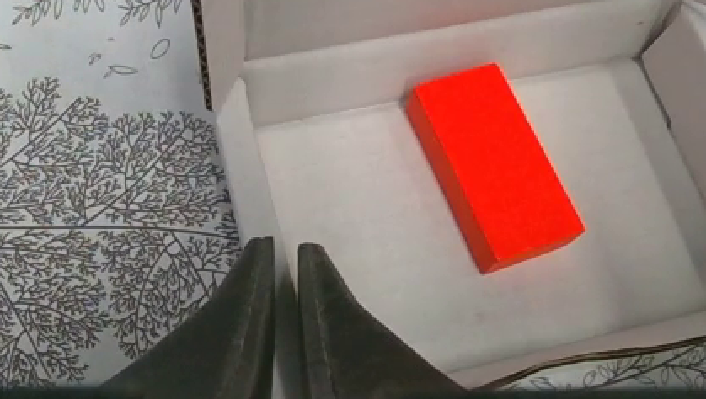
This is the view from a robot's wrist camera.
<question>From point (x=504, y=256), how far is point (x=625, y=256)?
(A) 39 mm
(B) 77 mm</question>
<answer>A</answer>
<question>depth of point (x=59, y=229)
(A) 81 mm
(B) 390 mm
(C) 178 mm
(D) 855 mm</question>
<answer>C</answer>
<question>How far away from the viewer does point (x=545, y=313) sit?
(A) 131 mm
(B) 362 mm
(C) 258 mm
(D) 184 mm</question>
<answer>D</answer>
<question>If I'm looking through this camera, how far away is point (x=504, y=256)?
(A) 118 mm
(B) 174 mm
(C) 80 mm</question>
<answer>B</answer>
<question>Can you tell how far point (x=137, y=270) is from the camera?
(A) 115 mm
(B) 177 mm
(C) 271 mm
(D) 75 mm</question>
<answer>B</answer>
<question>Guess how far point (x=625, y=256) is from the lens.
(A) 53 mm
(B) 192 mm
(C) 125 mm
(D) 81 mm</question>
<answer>B</answer>
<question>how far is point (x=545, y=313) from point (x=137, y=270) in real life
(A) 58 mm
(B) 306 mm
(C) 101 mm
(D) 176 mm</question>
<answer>C</answer>
